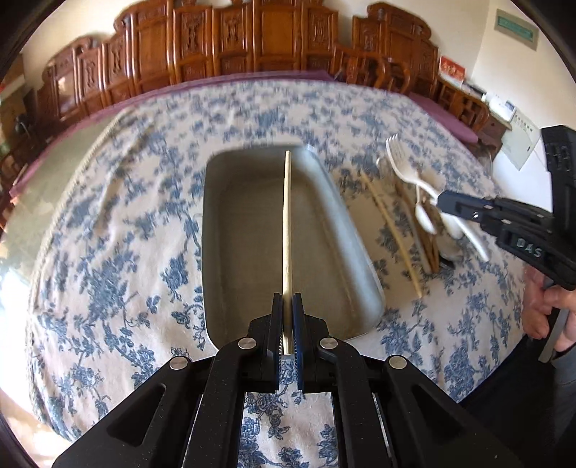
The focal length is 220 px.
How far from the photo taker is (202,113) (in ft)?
1.286

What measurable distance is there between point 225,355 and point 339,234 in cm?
16.0

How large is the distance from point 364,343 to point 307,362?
0.417 feet

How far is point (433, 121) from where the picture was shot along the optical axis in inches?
20.07

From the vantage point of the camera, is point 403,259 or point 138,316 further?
point 403,259

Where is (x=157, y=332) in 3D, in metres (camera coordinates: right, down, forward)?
(-0.119, 0.080, 0.165)

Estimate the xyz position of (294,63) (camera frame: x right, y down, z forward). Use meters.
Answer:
(0.038, -1.022, 0.941)

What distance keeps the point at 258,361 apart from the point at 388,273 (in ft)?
0.603

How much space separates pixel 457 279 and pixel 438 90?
1641mm

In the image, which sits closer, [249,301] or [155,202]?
[249,301]

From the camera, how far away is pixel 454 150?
0.413 meters

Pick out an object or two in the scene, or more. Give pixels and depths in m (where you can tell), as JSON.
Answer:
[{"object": "chopstick", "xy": [286, 223]}, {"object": "metal tray", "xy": [252, 230], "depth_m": 0.232}]

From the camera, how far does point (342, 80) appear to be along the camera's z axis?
0.904 meters

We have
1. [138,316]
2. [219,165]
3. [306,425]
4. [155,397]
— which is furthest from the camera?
[219,165]

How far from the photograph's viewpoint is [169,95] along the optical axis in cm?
48.2

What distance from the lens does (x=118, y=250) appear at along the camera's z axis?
207 millimetres

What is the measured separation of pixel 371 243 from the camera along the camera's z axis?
0.234 meters

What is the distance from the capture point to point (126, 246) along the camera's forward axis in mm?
210
